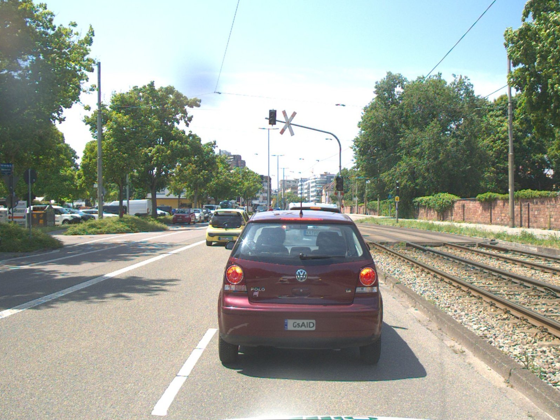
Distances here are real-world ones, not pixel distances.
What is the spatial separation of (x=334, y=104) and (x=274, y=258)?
65.8 feet

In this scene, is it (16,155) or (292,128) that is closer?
(292,128)

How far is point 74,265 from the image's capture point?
15320mm

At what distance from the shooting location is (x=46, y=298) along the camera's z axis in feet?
30.6

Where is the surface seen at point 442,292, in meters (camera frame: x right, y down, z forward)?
(3.06, 1.47, 10.52)

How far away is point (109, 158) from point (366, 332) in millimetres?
39080

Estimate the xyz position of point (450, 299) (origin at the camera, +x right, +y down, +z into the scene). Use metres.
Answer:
(2.95, 1.48, 9.67)

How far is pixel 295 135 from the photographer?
2994cm

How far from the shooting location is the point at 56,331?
7.02 meters

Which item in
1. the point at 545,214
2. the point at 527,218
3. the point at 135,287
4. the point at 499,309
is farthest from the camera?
the point at 527,218

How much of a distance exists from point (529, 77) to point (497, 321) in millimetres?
21510

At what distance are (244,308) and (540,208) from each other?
32.2m

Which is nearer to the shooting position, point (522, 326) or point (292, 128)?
point (522, 326)

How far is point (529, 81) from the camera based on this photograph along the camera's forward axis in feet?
85.5

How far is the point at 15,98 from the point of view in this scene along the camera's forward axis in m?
22.0

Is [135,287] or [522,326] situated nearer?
[522,326]

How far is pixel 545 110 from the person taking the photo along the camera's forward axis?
26503mm

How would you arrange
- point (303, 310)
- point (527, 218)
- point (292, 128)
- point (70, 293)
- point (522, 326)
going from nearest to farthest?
point (303, 310)
point (522, 326)
point (70, 293)
point (292, 128)
point (527, 218)

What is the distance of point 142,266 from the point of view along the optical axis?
14.4 m

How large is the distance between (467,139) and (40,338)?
230 ft

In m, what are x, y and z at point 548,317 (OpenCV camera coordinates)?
(3.55, 1.36, 7.34)

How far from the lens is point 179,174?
62.5 meters

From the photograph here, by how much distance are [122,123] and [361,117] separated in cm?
4312
